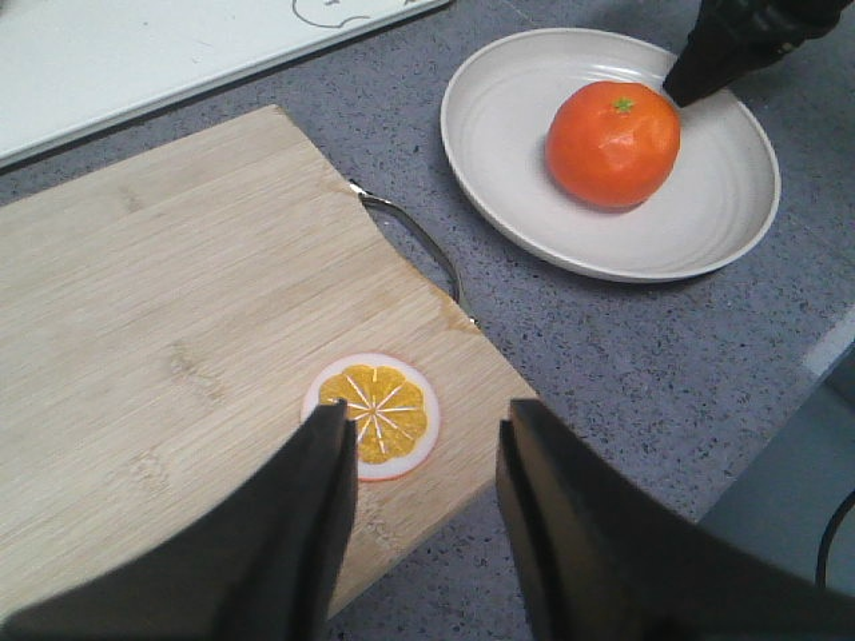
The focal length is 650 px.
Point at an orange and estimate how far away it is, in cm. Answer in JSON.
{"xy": [613, 142], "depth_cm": 35.3}
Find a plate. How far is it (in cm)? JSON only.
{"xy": [494, 120], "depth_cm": 41.4}
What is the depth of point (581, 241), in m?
0.372
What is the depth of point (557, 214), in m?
0.382
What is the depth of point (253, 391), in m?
0.280
